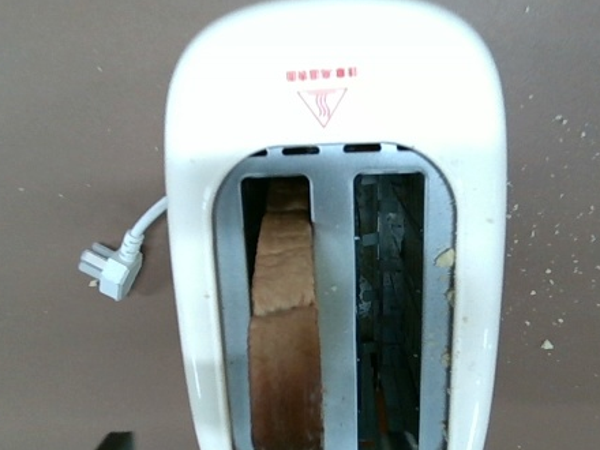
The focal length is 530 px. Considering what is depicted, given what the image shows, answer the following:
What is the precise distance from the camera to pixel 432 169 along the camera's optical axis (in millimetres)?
190

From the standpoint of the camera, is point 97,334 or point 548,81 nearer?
point 548,81

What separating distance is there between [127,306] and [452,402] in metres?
0.255

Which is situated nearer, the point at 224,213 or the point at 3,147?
the point at 224,213

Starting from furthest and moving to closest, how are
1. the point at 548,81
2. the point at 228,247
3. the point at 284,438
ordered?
the point at 548,81 > the point at 228,247 > the point at 284,438

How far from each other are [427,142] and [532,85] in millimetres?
184

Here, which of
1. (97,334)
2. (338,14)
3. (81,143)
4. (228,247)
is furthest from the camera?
(97,334)

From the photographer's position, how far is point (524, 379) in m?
0.375

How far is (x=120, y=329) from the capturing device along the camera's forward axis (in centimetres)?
38.5

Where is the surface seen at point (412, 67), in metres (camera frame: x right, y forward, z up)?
(0.038, 0.180, 0.053)

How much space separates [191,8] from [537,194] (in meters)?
0.249

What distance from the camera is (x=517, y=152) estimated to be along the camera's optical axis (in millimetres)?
339

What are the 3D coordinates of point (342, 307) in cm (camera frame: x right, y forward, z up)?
(1.7, 20.6, -3.2)

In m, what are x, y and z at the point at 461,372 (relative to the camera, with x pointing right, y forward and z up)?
(0.063, 0.202, -0.057)

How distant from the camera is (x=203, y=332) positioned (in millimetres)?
207

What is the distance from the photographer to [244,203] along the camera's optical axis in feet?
0.654

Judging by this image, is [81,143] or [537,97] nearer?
[537,97]

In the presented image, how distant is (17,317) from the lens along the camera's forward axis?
1.274ft

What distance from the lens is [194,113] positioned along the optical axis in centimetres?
18.7

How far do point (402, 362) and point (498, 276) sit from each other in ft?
0.174

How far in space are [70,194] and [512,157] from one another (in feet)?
0.971

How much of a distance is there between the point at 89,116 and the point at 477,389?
28.9 centimetres

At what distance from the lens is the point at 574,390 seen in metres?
0.375
